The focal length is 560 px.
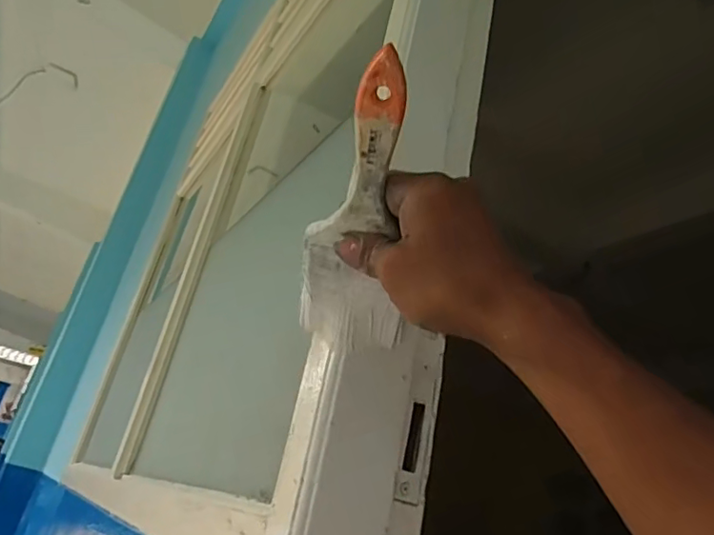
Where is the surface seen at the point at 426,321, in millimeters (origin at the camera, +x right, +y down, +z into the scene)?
(37, 29, 302)

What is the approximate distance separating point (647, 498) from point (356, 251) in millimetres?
196

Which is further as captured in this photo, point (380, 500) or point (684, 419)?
point (380, 500)

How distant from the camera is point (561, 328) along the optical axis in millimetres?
276

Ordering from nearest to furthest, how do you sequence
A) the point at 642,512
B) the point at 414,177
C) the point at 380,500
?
the point at 642,512 → the point at 414,177 → the point at 380,500

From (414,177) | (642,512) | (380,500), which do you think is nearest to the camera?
(642,512)

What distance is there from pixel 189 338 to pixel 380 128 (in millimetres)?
831

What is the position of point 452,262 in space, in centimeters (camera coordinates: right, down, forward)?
(4.9, -0.3, 29.1)

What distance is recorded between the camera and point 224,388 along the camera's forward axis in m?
1.052

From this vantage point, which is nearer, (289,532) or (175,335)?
(289,532)

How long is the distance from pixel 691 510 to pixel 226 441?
92.4cm

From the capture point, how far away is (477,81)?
58.0 centimetres

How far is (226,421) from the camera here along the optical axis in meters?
1.047

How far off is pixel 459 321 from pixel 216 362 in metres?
0.837

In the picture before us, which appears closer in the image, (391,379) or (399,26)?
(391,379)

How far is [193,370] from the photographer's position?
1.041 meters

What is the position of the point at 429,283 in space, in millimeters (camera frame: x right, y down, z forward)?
(38, 8, 297)

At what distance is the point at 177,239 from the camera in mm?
1739

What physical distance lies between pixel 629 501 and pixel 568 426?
3.9 centimetres

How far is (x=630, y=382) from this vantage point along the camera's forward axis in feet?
0.863

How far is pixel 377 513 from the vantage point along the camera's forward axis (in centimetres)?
38.2

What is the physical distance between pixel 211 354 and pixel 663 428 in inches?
35.78

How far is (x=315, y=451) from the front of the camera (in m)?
0.370
